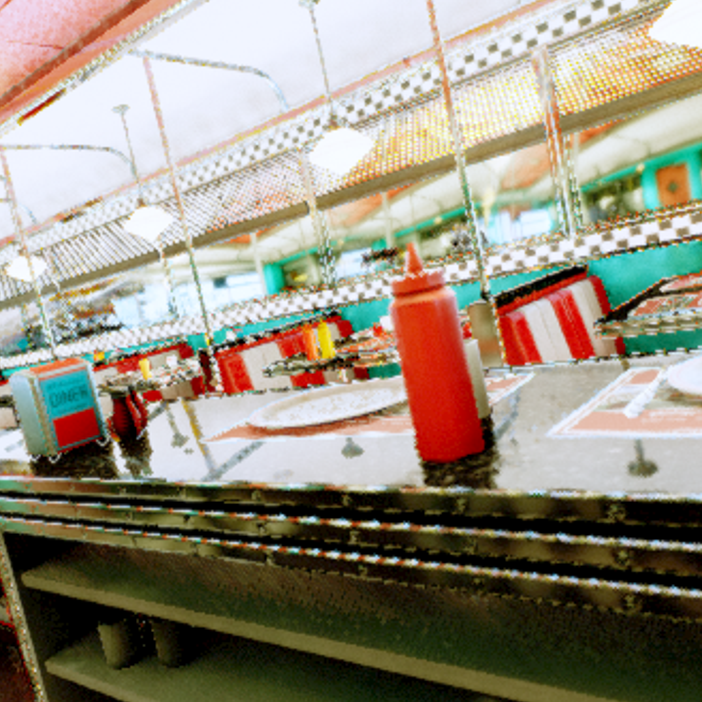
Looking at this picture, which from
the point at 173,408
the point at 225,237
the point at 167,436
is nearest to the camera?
the point at 167,436

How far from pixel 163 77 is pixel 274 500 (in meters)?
4.99

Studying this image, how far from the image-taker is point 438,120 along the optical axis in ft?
17.0

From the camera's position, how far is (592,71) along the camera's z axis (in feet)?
15.0

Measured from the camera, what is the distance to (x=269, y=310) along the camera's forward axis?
20.9ft

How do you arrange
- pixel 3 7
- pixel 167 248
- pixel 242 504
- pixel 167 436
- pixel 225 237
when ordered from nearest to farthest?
pixel 242 504 < pixel 167 436 < pixel 3 7 < pixel 225 237 < pixel 167 248

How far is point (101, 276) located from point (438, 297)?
748 centimetres

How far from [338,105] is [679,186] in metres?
2.49

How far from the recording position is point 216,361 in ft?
15.2

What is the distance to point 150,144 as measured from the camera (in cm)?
647

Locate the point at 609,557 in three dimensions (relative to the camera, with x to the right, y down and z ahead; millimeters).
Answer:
(210, 174, 603)

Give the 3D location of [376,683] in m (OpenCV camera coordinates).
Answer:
(0.04, 0.59, 1.21)

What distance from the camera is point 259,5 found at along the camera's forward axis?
167 inches

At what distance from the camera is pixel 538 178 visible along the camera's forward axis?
4918 millimetres

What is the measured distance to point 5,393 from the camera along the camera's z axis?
23.7 ft

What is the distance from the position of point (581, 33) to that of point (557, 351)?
2.13 meters

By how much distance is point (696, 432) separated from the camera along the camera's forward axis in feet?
2.37

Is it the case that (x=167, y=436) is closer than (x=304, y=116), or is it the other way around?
(x=167, y=436)

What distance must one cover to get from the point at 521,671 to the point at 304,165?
17.8 feet

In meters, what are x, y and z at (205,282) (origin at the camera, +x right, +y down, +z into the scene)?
(-1.50, -0.69, 6.79)

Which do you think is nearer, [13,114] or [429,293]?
[429,293]

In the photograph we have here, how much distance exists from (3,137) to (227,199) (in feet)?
6.64

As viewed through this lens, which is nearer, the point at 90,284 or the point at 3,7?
the point at 3,7
